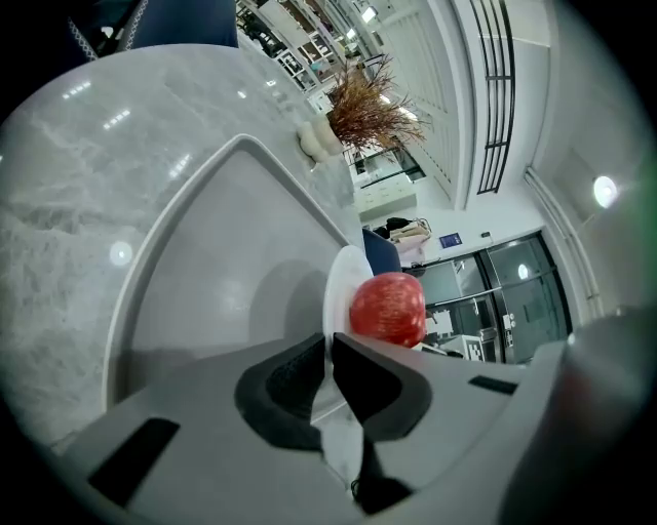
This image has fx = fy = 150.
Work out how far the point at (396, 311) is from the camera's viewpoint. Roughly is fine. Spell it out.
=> one hundred seventeen millimetres
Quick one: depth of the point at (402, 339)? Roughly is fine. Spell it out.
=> one hundred fifteen millimetres
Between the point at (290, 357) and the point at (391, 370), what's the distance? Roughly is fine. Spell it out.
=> forty-eight millimetres
